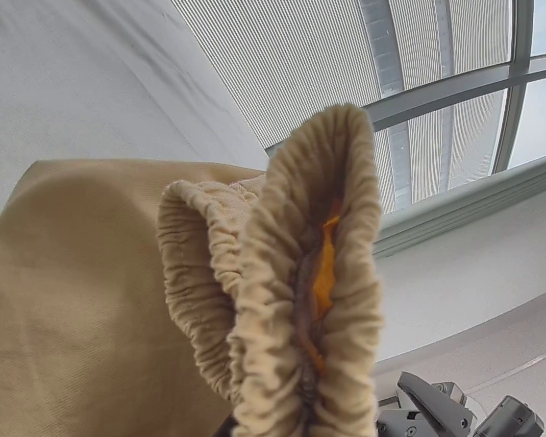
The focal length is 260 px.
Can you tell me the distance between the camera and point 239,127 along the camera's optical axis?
0.922m

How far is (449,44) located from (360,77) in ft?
1.795

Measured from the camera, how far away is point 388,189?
165.1cm

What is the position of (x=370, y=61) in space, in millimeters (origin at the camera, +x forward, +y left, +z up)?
(1171, -467, 783)

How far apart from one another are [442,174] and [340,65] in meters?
1.074

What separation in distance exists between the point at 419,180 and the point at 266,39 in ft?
4.255

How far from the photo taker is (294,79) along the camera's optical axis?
1194mm

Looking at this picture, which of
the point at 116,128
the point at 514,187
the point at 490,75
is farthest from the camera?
the point at 514,187

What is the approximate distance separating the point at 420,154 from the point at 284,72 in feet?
3.160

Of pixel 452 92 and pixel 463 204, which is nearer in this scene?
pixel 452 92

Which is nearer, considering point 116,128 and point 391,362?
point 116,128

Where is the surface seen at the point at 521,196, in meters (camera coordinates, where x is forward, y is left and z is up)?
(1.688, -2.055, 0.251)

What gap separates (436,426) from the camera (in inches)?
5.01

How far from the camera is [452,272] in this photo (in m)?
1.711

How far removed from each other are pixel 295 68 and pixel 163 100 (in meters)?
0.921

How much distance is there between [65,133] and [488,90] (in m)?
1.806

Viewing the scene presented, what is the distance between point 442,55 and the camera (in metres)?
1.162

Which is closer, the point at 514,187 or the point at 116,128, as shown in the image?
the point at 116,128

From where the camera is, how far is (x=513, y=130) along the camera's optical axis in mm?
1473

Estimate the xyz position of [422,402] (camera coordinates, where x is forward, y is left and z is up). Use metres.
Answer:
(0.132, -0.099, -0.119)

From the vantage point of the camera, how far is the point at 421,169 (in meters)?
1.602

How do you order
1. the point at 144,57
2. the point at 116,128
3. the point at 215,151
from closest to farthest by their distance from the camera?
the point at 116,128
the point at 144,57
the point at 215,151

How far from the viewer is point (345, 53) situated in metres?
1.133
